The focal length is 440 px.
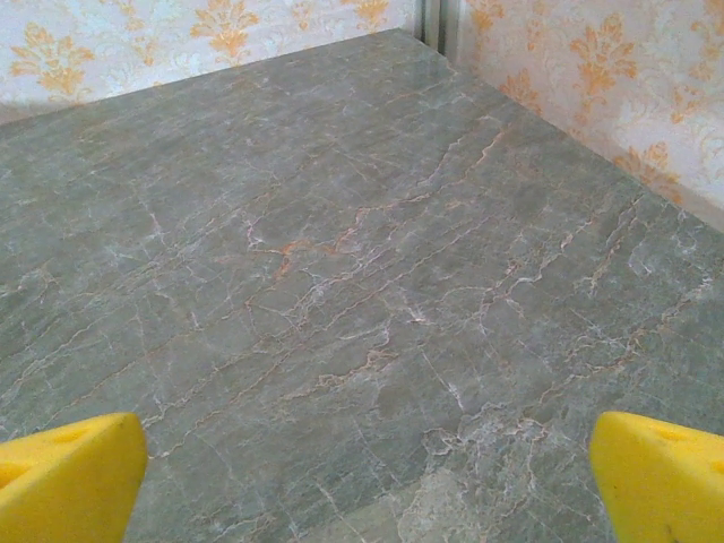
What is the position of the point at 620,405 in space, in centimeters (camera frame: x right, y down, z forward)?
(9.9, 5.4, 17.1)

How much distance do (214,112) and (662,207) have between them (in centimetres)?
32.2

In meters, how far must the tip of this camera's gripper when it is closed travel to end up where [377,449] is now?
0.079

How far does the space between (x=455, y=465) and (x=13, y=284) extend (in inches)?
9.59

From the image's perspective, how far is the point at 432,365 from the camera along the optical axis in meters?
0.188

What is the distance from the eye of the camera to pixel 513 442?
0.537 feet

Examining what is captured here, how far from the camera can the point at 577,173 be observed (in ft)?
0.893

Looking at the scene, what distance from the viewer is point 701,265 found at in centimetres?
21.6

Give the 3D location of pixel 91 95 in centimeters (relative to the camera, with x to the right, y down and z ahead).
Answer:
(-24.0, -15.0, 38.2)

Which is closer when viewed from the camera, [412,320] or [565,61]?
[412,320]

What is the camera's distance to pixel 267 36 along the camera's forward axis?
412 mm

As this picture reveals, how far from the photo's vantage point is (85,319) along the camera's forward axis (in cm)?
21.6

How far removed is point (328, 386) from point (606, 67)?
0.968 feet

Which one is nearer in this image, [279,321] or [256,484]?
[256,484]

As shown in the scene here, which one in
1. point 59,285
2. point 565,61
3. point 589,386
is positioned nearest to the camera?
point 589,386

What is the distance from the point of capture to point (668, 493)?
7.1 cm

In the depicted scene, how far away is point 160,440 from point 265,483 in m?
0.048

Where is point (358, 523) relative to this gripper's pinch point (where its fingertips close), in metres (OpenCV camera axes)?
(-0.003, 0.051, 0.055)

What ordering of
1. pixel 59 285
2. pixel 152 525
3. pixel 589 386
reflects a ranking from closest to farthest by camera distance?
pixel 152 525, pixel 589 386, pixel 59 285

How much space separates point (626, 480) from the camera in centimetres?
8.2

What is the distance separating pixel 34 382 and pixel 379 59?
36.0 cm

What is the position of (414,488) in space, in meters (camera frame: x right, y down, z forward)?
(0.017, 0.078, 0.155)

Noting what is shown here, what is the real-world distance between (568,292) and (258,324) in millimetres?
148

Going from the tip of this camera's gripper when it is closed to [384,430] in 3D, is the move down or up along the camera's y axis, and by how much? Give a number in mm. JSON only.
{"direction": "down", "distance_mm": 27}

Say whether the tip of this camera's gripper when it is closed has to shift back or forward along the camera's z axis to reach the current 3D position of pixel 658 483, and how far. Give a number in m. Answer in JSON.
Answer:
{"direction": "back", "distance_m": 0.020}

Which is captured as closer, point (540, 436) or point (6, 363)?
point (540, 436)

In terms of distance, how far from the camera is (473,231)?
242 millimetres
